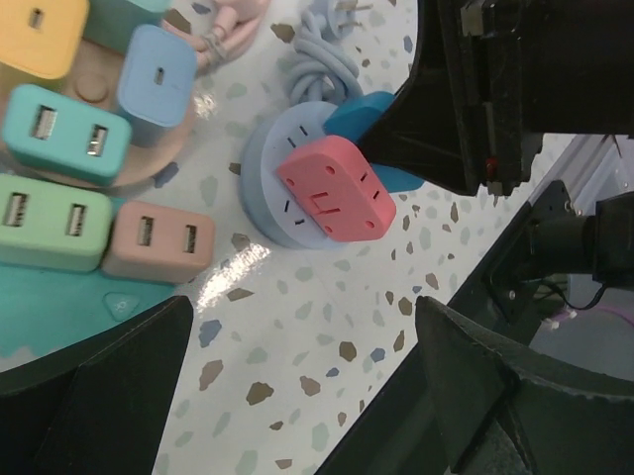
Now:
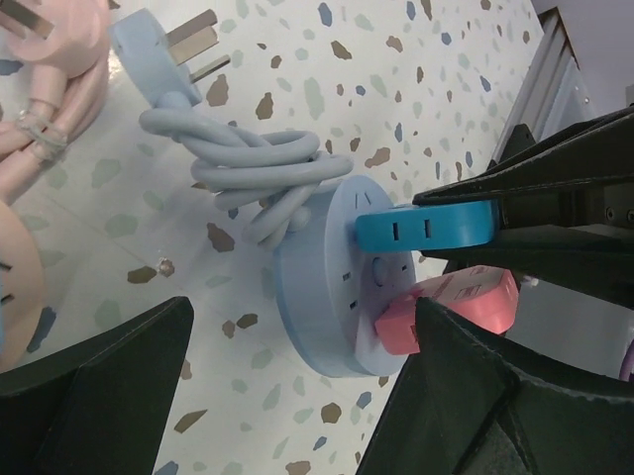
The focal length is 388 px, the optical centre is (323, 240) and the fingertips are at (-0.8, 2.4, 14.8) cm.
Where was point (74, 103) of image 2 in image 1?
[236, 36]
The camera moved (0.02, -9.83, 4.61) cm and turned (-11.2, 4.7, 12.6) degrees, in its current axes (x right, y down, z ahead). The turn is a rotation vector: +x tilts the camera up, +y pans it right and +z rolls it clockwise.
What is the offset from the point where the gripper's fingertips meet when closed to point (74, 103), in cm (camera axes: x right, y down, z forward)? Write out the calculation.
Same point in image 1: (236, 36)
Lens distortion: small
Corrected for the turn = (236, 36) rotated by (11.2, -4.7, -12.6) degrees = (129, -48)
Disparity in y = -48 − 103 = -151 px
Pixels from centre = -48 − 240 = -288 px
Depth = (focal length × move down − pixels from centre × move ahead) ÷ disparity = (388 × (-9.83) − (-288) × 4.61) ÷ (-151) = (-3814.04 − (-1327.68)) ÷ (-151) = -2486.36 ÷ (-151) = 16.5 cm
Right of the camera ≈ -10.8 cm
Down from the camera ≈ -5.9 cm
From the fingertips = (right, down, depth) − fingertips = (-10.8, -5.9, 16.5) − (-0.8, 2.4, 14.8) = (-10.0, -8.3, 1.7) cm
Between the fingers? no
